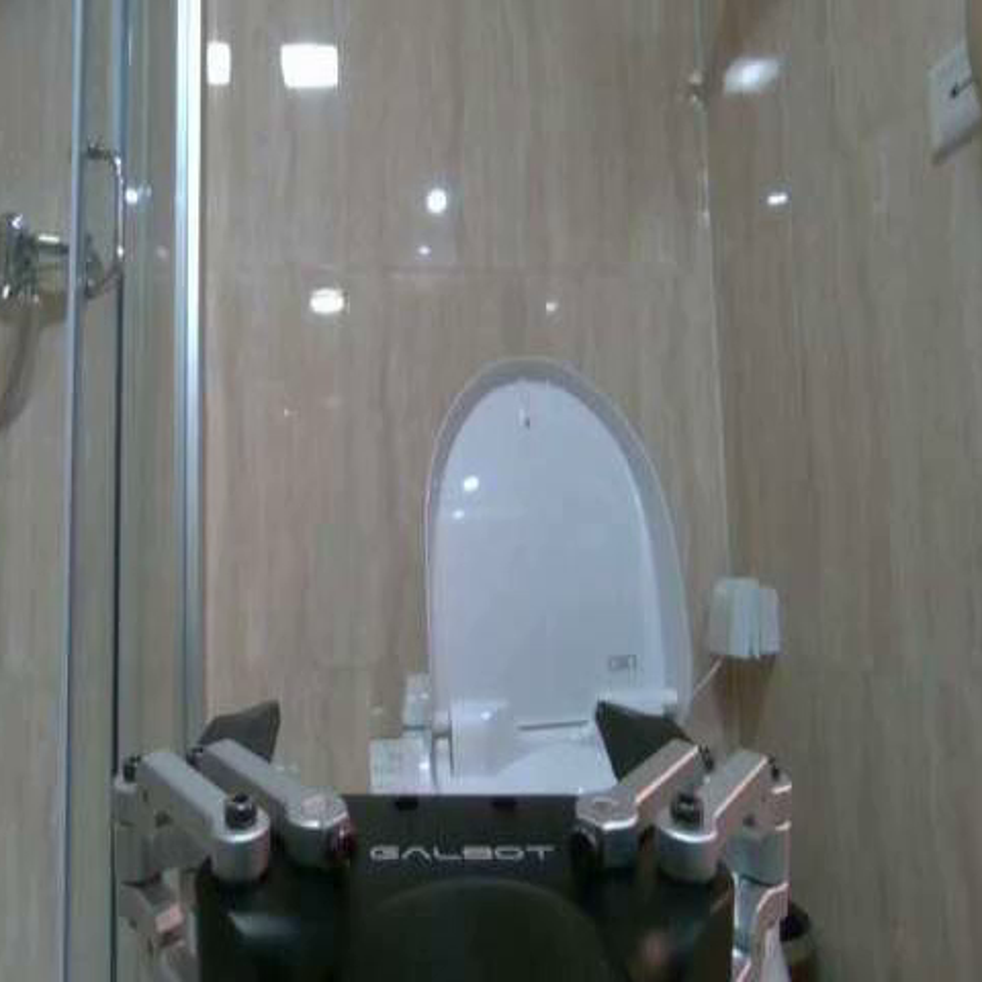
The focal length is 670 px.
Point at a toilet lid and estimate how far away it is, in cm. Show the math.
Position in the image: (555, 598)
Opposite edges: (426, 545), (674, 540)
Apparent span = √((674 − 426)² + (545 − 540)²) = 248 px
Real span ≈ 38.3 cm
Depth = focal length × real span ÷ apparent span = 670 × 38.3 ÷ 248 = 103.5 cm
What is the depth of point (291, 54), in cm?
136.3
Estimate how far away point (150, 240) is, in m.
1.242
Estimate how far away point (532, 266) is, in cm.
138.0
